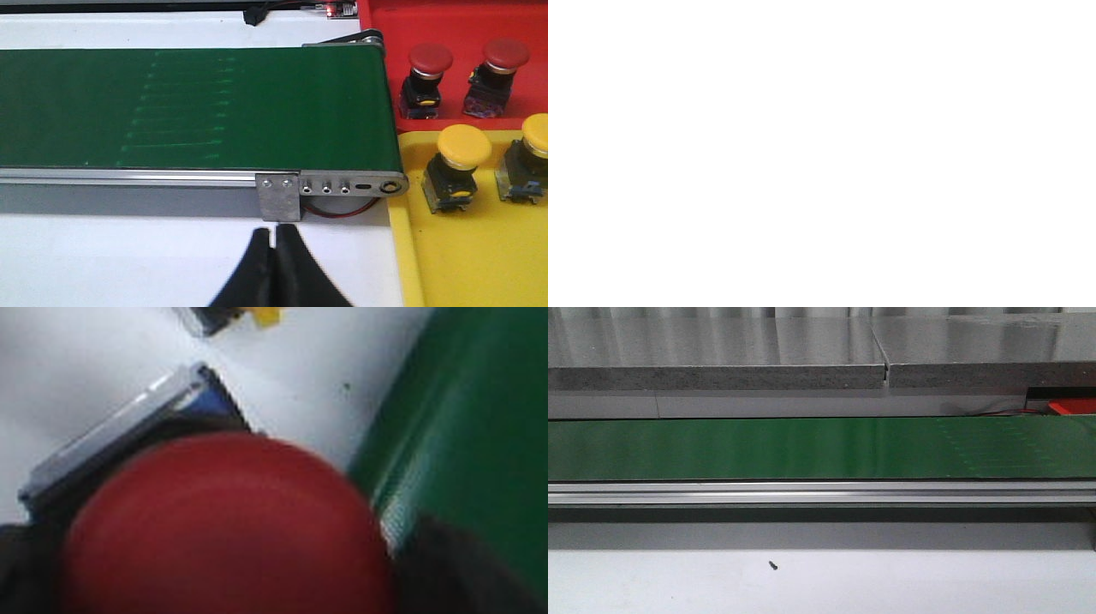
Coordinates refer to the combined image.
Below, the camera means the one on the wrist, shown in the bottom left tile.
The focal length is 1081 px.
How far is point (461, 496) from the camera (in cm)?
22.3
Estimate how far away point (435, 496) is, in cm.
22.3
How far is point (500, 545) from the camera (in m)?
0.23
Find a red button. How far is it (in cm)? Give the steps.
Location: (220, 604)
Edges: (60, 611), (390, 611)
Size in the image = 390 − 60 = 330 px
True size ≈ 3.4 cm
Depth = focal length × true size ÷ size in the image = 1081 × 3.4 ÷ 330 = 11.1 cm
